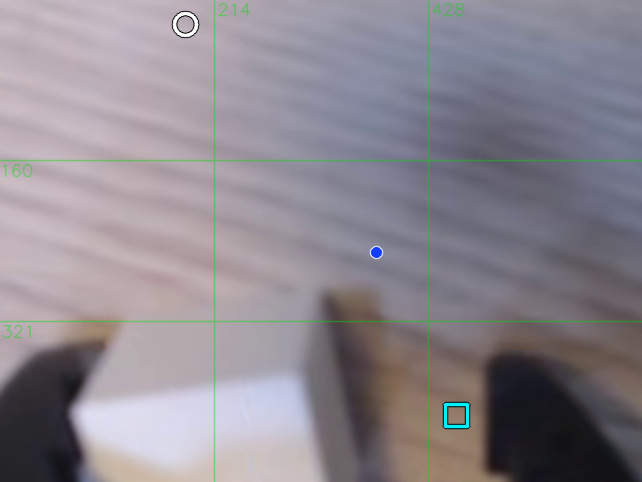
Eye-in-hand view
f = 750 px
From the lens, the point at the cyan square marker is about 0.11m away.
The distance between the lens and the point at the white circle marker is 0.10m.
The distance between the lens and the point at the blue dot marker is 0.11m.
